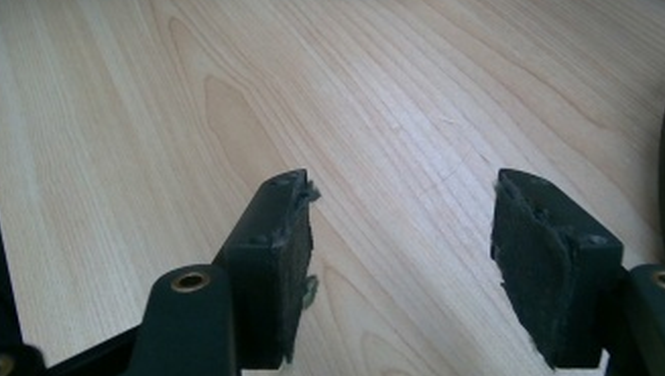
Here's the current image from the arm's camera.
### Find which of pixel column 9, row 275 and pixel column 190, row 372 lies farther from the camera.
pixel column 9, row 275

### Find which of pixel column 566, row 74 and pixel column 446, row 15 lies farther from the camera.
pixel column 446, row 15

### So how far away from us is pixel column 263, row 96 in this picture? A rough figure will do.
about 228 mm

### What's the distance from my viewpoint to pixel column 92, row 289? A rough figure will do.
about 205 mm

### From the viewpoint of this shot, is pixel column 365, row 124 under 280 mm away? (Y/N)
Y

